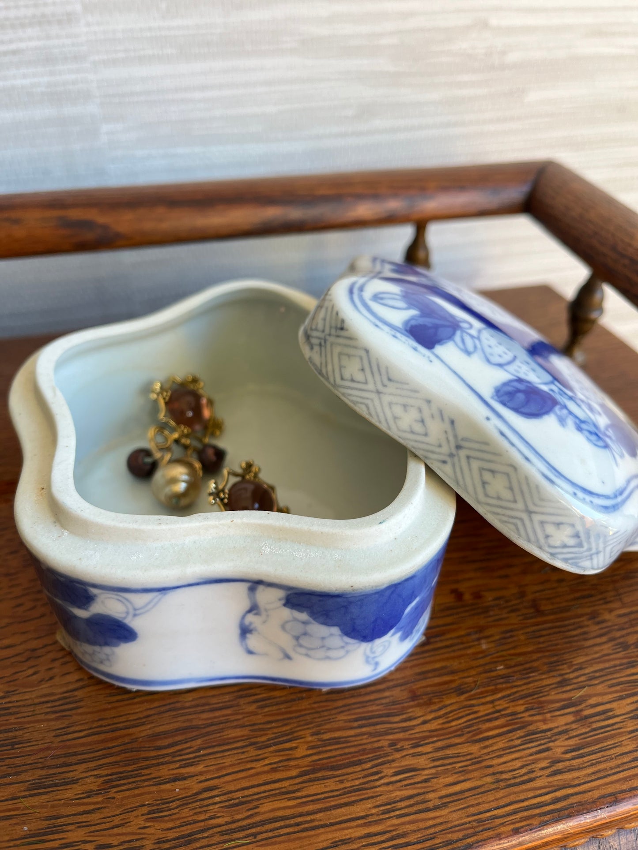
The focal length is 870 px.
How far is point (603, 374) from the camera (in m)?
0.28
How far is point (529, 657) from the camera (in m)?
0.20
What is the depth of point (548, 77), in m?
0.28
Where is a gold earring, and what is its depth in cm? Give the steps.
Position in the image: (244, 491)
Opposite edges: (208, 484), (288, 508)
Apparent size = sqrt((288 - 208)^2 + (508 - 484)^2) = 84 px
Real size ≈ 2.0 cm
Depth = focal length * real size / apparent size = 870 * 2.0 / 84 = 20.7 cm
